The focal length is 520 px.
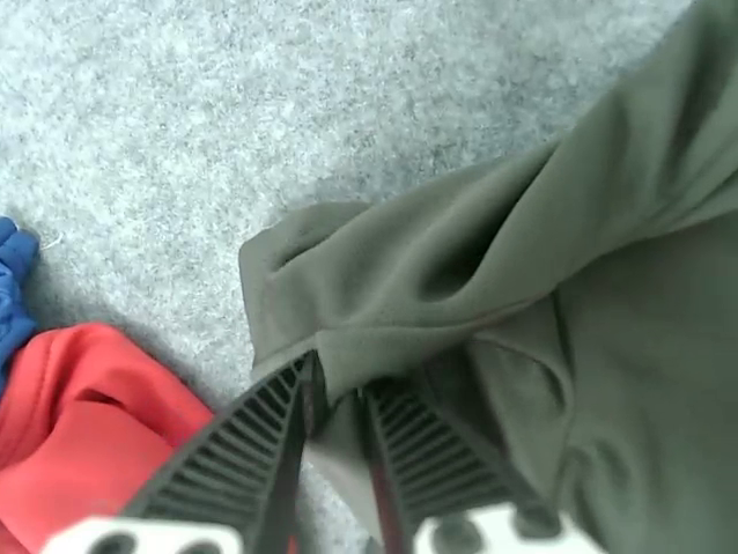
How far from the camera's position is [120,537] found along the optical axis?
0.236 feet

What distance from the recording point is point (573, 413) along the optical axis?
0.522 ft

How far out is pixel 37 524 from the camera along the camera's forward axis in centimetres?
14.3

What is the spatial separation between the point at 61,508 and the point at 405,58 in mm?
172

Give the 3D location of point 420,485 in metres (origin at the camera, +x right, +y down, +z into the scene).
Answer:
(0.008, 0.034, 0.086)

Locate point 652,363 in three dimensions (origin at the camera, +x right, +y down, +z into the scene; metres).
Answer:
(0.084, 0.026, 0.156)

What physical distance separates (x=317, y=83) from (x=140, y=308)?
0.11 meters

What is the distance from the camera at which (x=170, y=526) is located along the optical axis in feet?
0.25

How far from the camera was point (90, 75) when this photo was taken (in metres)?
0.20

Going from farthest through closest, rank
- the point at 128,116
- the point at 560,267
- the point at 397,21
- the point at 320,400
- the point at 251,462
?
1. the point at 128,116
2. the point at 397,21
3. the point at 560,267
4. the point at 320,400
5. the point at 251,462

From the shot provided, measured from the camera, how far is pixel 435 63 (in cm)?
17.4

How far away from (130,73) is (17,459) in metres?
0.14

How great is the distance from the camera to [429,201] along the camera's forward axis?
14.9 cm

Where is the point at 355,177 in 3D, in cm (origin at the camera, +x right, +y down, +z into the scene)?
(-0.5, -3.5, 18.1)

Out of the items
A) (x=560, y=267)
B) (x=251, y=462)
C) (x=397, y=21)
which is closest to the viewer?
(x=251, y=462)

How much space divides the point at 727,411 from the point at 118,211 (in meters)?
0.21

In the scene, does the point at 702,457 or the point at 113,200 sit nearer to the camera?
the point at 702,457

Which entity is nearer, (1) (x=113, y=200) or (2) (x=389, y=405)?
(2) (x=389, y=405)

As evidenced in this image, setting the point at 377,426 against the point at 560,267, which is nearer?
the point at 377,426

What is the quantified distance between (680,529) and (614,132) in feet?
0.38

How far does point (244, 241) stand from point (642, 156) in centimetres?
13.0

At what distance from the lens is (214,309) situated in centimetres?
19.4

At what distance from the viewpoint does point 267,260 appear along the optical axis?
0.556 ft
